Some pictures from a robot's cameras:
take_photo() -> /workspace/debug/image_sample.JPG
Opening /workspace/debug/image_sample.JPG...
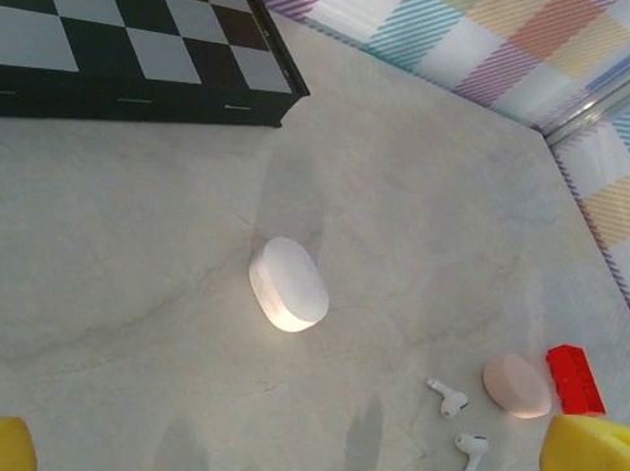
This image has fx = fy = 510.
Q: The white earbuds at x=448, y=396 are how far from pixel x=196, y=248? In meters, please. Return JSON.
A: {"value_m": 0.214}
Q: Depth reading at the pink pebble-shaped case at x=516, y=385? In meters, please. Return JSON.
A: {"value_m": 0.401}
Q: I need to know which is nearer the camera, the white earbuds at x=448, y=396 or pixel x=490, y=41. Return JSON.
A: {"value": "white earbuds at x=448, y=396"}
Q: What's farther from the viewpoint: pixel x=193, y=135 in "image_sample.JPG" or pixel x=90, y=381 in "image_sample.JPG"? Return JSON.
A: {"value": "pixel x=193, y=135 in \"image_sample.JPG\""}
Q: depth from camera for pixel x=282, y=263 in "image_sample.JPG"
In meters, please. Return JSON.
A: {"value_m": 0.311}
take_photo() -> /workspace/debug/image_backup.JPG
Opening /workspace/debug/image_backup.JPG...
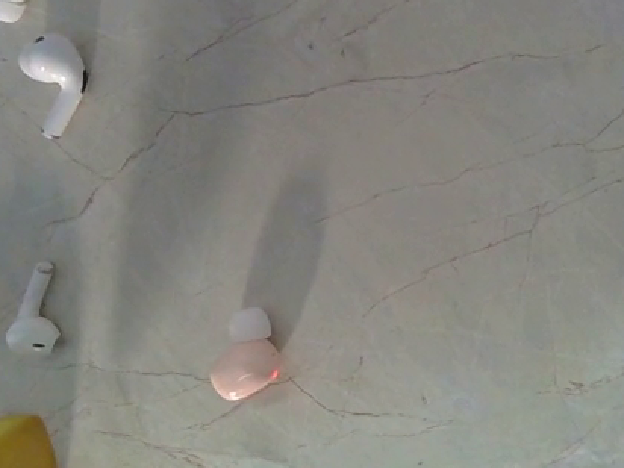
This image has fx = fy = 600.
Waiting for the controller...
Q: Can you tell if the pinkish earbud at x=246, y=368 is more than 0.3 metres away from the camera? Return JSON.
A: {"value": false}
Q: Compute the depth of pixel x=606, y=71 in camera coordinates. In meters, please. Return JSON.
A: {"value_m": 0.130}
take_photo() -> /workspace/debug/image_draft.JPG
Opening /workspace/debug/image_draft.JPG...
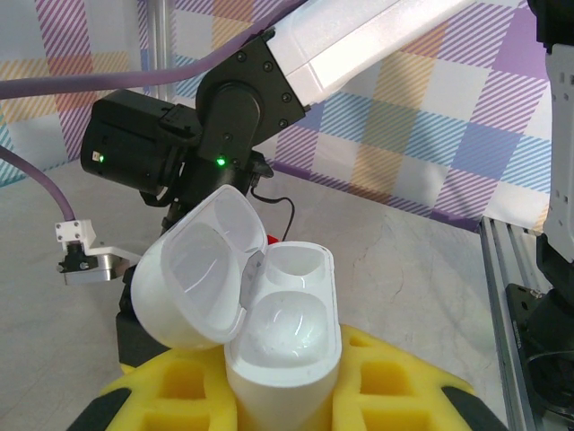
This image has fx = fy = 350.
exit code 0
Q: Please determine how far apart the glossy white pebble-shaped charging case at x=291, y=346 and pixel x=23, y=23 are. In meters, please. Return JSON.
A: {"value_m": 0.666}
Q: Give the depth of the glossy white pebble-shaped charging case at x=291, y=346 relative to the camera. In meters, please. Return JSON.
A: {"value_m": 0.063}
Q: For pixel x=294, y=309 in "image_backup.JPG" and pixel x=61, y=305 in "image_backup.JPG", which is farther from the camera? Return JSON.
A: {"value": "pixel x=61, y=305 in \"image_backup.JPG\""}
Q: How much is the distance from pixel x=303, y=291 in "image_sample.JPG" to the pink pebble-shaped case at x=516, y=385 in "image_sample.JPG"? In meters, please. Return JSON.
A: {"value_m": 0.206}
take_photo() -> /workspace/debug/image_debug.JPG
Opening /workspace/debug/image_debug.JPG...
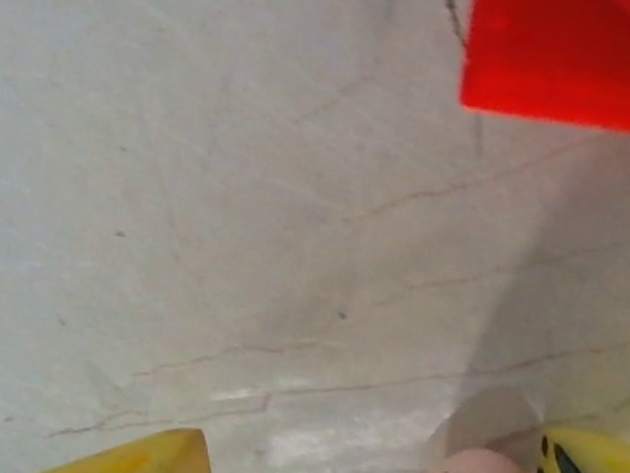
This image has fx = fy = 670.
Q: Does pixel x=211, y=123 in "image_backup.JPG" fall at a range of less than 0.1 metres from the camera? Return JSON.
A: {"value": false}
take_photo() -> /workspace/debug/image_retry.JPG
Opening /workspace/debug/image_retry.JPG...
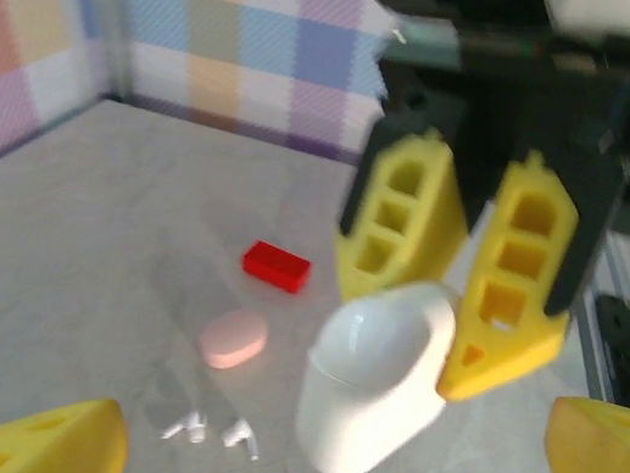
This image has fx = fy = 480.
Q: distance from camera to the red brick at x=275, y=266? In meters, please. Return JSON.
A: {"value_m": 0.477}
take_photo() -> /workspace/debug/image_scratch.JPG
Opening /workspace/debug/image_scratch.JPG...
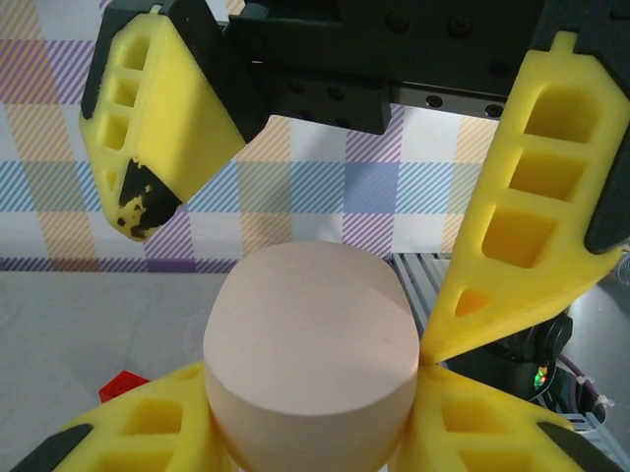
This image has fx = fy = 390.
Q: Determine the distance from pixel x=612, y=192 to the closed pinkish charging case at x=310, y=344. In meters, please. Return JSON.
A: {"value_m": 0.057}
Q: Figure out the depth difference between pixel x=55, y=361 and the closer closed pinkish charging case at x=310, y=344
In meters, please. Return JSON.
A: {"value_m": 0.368}
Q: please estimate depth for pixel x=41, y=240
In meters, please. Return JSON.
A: {"value_m": 0.680}
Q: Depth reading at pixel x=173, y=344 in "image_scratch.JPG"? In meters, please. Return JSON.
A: {"value_m": 0.463}
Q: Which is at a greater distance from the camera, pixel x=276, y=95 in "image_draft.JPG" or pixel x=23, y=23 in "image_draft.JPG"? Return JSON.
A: {"value": "pixel x=23, y=23 in \"image_draft.JPG\""}
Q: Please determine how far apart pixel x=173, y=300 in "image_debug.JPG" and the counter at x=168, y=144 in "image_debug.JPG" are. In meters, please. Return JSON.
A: {"value_m": 0.026}
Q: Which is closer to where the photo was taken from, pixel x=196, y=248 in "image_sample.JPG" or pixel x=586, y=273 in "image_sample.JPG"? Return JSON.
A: {"value": "pixel x=196, y=248 in \"image_sample.JPG\""}
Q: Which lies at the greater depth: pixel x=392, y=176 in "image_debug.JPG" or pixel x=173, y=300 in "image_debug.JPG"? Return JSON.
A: {"value": "pixel x=173, y=300 in \"image_debug.JPG\""}
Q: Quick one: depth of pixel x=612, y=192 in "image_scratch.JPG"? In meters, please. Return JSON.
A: {"value_m": 0.064}
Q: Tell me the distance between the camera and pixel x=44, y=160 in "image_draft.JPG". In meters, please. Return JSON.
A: {"value_m": 0.605}
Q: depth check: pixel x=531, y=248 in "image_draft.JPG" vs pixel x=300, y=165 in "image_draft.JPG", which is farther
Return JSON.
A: {"value": "pixel x=300, y=165 in \"image_draft.JPG\""}
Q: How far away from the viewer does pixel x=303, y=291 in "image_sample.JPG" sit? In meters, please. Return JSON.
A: {"value_m": 0.311}
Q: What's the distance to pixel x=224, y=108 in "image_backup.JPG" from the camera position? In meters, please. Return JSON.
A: {"value_m": 0.173}
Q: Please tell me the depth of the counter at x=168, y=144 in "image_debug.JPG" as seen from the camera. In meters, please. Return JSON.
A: {"value_m": 0.100}
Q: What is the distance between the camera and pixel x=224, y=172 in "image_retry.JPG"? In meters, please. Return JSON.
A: {"value_m": 0.641}
